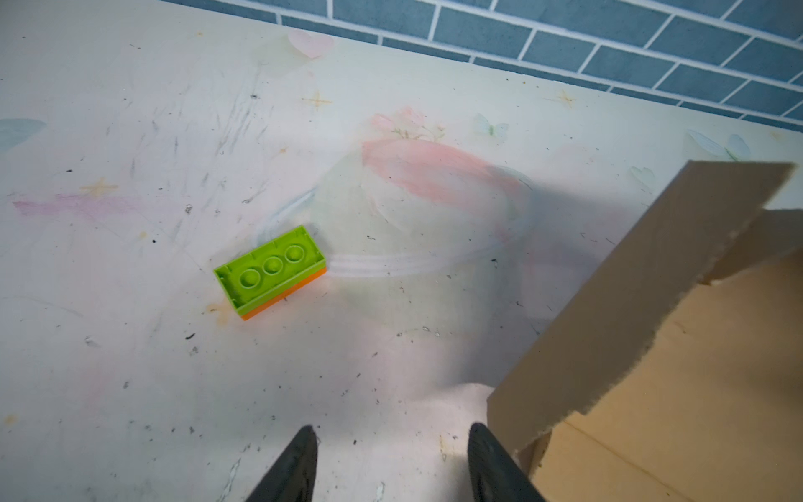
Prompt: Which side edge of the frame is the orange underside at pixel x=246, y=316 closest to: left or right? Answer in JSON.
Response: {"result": "left"}

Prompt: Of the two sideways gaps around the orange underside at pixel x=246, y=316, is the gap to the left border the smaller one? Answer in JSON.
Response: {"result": "yes"}

